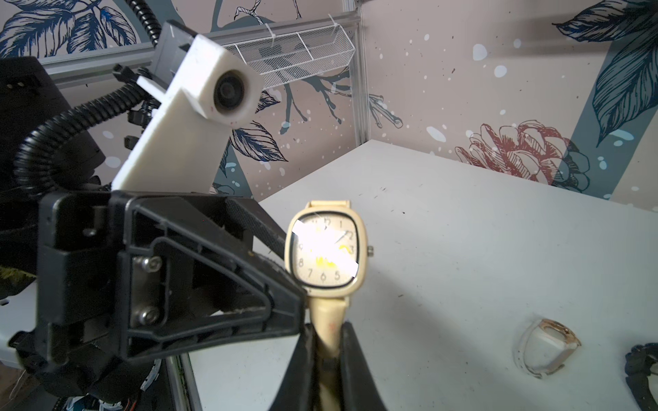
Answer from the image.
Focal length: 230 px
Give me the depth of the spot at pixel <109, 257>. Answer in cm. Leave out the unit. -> 9.8
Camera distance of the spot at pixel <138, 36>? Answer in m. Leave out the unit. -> 0.433
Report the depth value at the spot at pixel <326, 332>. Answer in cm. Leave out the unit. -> 8.7
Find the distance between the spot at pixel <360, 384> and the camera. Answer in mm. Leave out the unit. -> 64
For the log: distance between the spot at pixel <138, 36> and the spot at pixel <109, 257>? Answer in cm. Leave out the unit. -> 52.9
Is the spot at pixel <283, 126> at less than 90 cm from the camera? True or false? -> true
